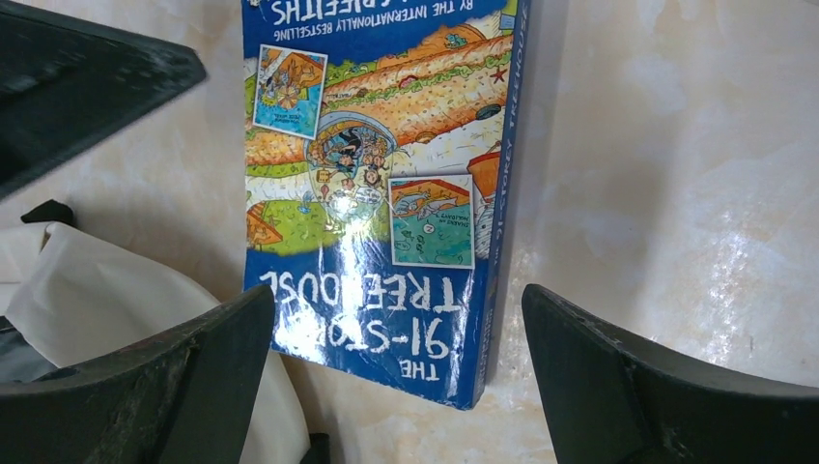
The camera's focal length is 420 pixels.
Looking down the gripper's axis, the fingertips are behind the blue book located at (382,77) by 3.2 inches.
